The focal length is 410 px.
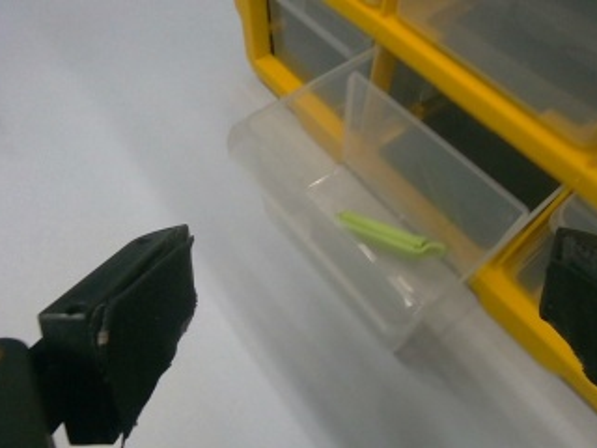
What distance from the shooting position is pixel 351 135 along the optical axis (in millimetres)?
248

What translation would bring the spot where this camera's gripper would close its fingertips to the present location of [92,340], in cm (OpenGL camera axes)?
(-4.7, -1.1, 4.9)

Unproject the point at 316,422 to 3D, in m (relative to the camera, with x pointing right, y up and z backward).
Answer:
(0.010, -0.106, -0.216)

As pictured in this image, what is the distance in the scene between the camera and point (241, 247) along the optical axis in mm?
272

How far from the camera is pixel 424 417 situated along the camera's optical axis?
0.215 meters

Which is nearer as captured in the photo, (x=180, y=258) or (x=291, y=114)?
(x=180, y=258)

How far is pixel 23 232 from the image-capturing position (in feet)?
0.921

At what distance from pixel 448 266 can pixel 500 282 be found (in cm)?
3.1

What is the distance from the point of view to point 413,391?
0.222 meters

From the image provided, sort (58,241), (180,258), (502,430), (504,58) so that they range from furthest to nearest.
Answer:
(58,241) → (502,430) → (504,58) → (180,258)

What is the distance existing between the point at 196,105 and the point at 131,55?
92 mm

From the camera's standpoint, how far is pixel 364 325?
0.242 m

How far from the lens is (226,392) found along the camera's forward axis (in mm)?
225

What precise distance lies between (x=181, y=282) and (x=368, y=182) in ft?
0.657

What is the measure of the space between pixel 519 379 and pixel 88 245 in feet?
0.917

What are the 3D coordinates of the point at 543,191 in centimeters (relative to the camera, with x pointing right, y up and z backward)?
(11.0, 1.5, -17.4)

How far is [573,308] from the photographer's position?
77 mm

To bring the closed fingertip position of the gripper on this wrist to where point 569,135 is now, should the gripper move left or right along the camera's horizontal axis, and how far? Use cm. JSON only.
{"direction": "right", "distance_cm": 9.2}

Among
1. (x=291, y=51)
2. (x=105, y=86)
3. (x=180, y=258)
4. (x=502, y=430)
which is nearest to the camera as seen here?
(x=180, y=258)

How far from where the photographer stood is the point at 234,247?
27.2 cm

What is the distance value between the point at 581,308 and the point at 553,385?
0.189 meters

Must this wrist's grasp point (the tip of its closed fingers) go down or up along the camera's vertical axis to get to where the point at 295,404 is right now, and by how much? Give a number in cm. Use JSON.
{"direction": "down", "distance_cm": 9.2}

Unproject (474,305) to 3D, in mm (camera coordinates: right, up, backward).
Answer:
(111, -51, -247)

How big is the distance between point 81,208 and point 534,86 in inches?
11.12

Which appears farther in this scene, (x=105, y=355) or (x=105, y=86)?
(x=105, y=86)

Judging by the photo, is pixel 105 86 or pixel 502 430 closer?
pixel 502 430

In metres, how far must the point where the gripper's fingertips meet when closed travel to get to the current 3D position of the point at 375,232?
0.127
